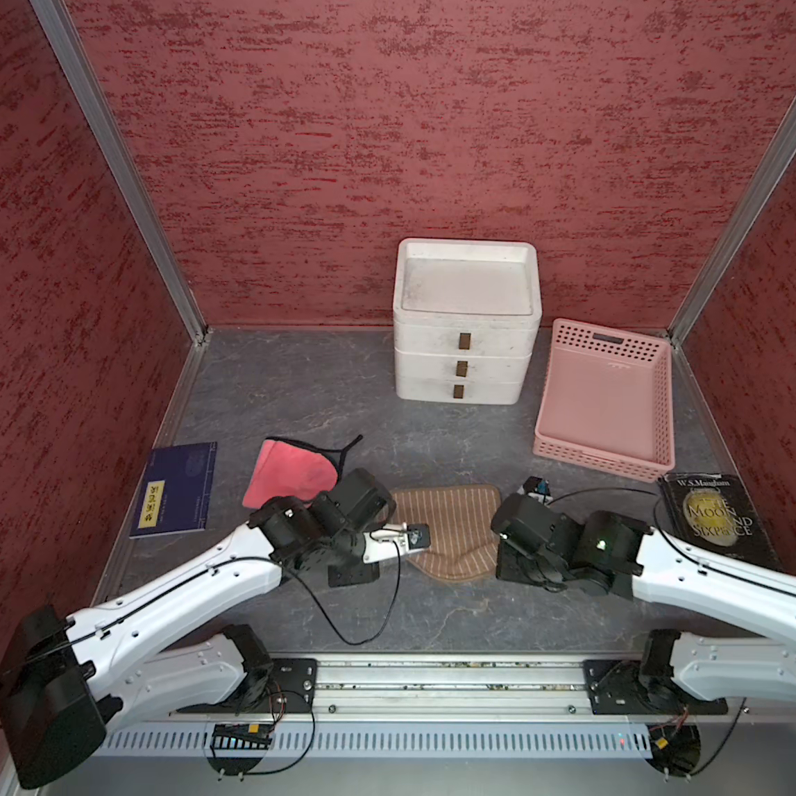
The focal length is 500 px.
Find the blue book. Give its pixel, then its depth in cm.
(175, 496), 94.3 cm
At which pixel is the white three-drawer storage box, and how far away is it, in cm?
(467, 313), 91.5 cm
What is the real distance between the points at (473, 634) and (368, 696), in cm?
18.4
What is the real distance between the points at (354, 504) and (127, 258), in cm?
73.1
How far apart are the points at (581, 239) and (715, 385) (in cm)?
45.8
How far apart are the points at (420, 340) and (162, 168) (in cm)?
58.8
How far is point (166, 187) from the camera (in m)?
0.984
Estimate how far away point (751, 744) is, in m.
0.720
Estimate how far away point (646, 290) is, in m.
1.187
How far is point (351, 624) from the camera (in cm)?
81.4
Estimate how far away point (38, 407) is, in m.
0.748
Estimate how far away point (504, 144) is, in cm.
90.5
